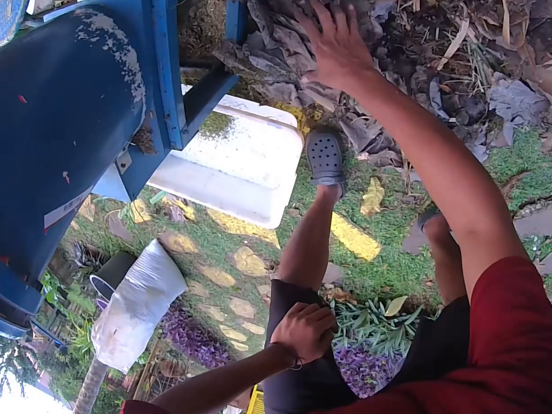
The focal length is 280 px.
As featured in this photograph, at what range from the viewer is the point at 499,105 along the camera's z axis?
17.86 inches

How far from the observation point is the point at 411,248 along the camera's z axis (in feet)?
3.38

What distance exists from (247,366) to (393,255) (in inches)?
35.13

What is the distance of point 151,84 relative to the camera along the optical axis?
36.1 cm

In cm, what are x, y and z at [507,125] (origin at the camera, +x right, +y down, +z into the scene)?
(59.4, -22.2, 50.5)

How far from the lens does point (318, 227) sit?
74.8cm

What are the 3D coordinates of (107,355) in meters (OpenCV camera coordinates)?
(-0.988, 0.823, 1.191)

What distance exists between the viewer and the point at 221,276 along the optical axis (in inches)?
65.97

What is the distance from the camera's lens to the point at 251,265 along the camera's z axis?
1.47 meters

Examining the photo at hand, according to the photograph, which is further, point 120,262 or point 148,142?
point 120,262

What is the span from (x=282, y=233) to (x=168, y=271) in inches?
35.71

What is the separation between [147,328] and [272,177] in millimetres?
1171

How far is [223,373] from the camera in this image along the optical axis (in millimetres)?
386

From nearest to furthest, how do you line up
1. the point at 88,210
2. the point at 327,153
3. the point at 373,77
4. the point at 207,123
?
the point at 373,77 → the point at 327,153 → the point at 207,123 → the point at 88,210

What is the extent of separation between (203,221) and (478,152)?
1190mm

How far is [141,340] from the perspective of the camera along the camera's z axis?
1347 mm

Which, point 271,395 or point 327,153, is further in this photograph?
point 327,153

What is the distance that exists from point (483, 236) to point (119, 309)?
1711mm

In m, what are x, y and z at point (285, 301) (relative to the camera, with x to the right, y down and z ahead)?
(0.017, 0.196, 0.548)

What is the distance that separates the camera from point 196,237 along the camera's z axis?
1.46m

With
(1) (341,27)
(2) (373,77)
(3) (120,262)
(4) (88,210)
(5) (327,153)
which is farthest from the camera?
(3) (120,262)

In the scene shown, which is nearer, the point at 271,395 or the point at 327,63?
the point at 327,63

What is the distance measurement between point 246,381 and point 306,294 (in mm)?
223
